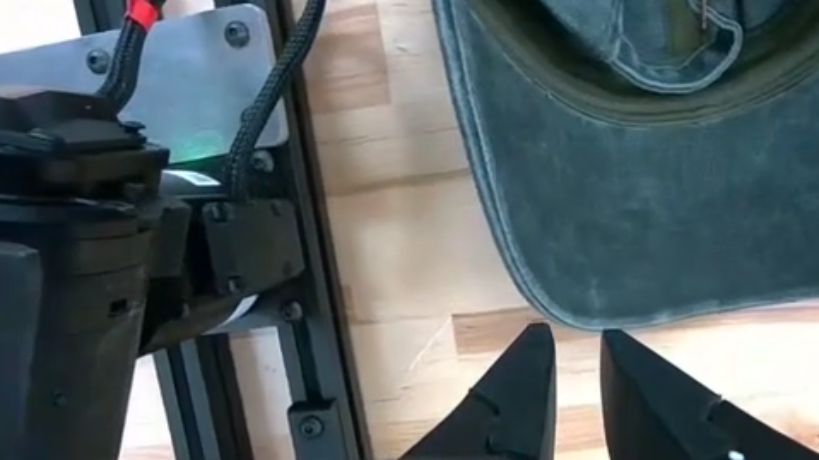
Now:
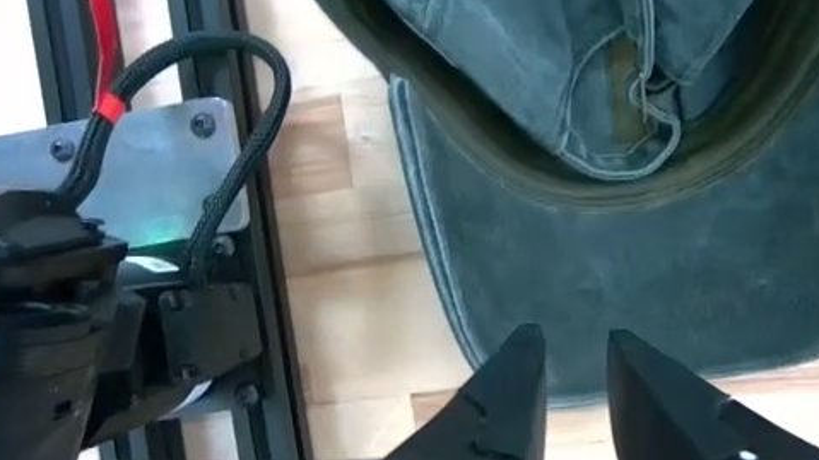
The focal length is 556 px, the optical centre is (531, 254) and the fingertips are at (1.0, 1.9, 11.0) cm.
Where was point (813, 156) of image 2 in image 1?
out of view
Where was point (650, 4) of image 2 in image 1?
out of view
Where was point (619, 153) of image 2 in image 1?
[673, 65]
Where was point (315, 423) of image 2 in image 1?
[358, 341]
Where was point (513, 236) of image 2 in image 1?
[560, 151]
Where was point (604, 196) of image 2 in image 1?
[656, 111]
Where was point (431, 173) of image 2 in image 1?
[476, 80]
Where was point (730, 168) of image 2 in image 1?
[796, 80]
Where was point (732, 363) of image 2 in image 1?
[784, 289]
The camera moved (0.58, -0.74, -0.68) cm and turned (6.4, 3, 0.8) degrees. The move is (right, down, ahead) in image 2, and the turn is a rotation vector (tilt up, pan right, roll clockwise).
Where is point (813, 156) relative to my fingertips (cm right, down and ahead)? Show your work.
Match in image 1: out of view, so can't triangulate
Depth by eye ≈ 19.2 cm
Right of the camera = (x - centre x) · depth / focal length = (813 - 531) · 19.2 / 556 = 9.7 cm
Down from the camera = (y - centre y) · depth / focal length = (156 - 254) · 19.2 / 556 = -3.4 cm
From the fingertips = (right, down, depth) - fingertips = (9.7, -3.4, 19.2) - (1.0, 1.9, 11.0) = (8.7, -5.3, 8.2) cm
Is that point where the fingertips would close? no
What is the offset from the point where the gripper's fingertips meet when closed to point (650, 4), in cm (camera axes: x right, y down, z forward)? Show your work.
Match in image 1: out of view, so can't triangulate
Depth by eye ≈ 17.7 cm
Right of the camera = (x - centre x) · depth / focal length = (650 - 531) · 17.7 / 556 = 3.8 cm
Down from the camera = (y - centre y) · depth / focal length = (4 - 254) · 17.7 / 556 = -8.0 cm
From the fingertips = (right, down, depth) - fingertips = (3.8, -8.0, 17.7) - (1.0, 1.9, 11.0) = (2.8, -9.9, 6.7) cm
Is that point where the fingertips would close? no
